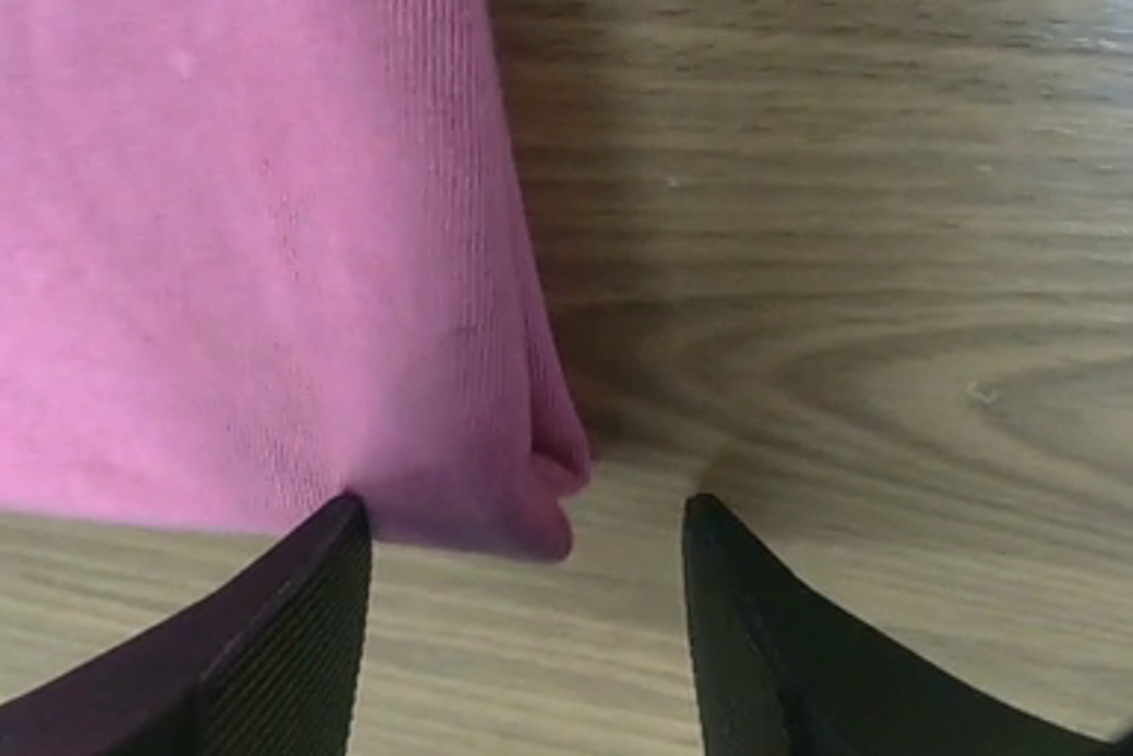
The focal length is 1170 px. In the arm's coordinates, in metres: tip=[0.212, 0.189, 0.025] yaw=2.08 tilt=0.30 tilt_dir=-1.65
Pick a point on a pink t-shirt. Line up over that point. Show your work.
Pink t-shirt: pixel (28, 72)
Going straight down, the gripper lands at: (522, 525)
Offset right in the picture ≈ -0.048 m
Offset up in the picture ≈ 0.059 m
Picture right, in the arm's axes = (cos(yaw), sin(yaw)) = (cos(2.08), sin(2.08)) = (-0.487, 0.873)
Picture up, in the arm's axes = (-sin(yaw), cos(yaw)) = (-0.873, -0.487)
Move = offset right × picture right + offset up × picture up = -0.048 × (-0.487, 0.873) + 0.059 × (-0.873, -0.487) = (-0.028, -0.071) m
Target = tip + move = (0.212, 0.189) + (-0.028, -0.071) = (0.184, 0.118) m
Length of the move = √((-0.028)² + (-0.071)²) = 0.076 m
Lined up before moving (within 0.02 m)? 0.076 ≥ 0.02, so no
